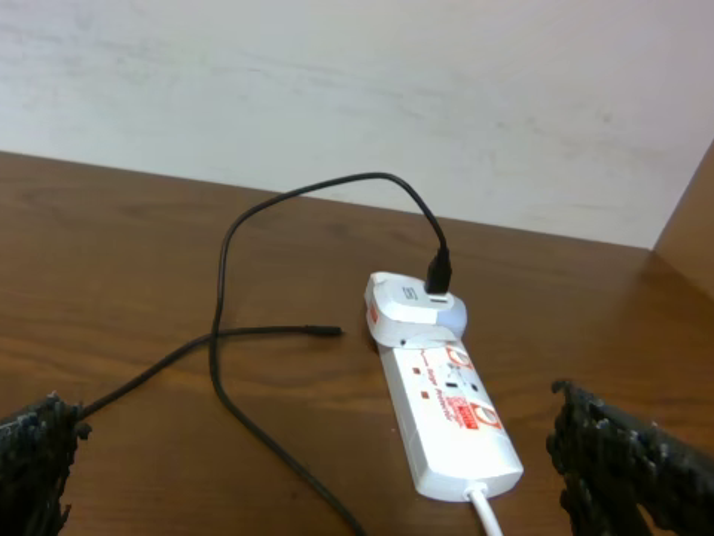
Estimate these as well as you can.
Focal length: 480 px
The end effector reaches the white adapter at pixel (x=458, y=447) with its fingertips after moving 8.9 centimetres to the right, 14.0 centimetres down and 13.9 centimetres forward.
